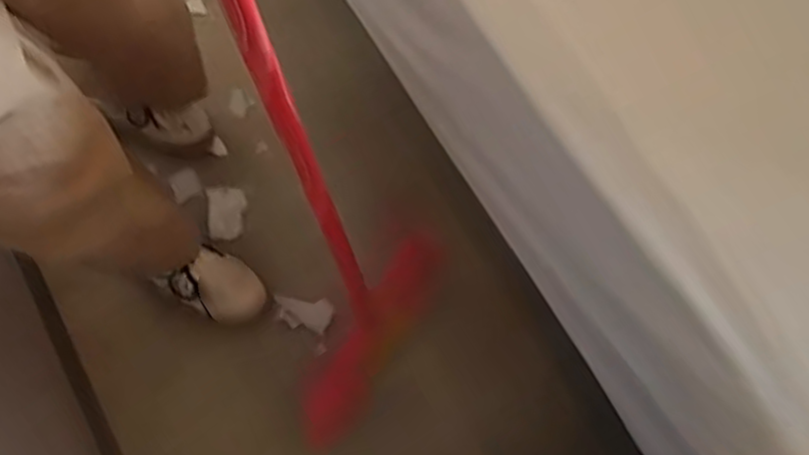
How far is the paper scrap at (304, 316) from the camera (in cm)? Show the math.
Endpoints: (275, 313), (333, 317)
Real size ≈ 8.8 cm
Apparent size = √((333 − 275)² + (317 − 313)²) = 58 px
Focal length ≈ 690 px
Depth = focal length × real size ÷ apparent size = 690 × 8.8 ÷ 58 = 104.7 cm
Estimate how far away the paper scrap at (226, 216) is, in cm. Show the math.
Endpoints: (226, 186), (226, 240)
Real size ≈ 8.6 cm
Apparent size = 240 − 186 = 54 px
Depth = focal length × real size ÷ apparent size = 690 × 8.6 ÷ 54 = 109.9 cm
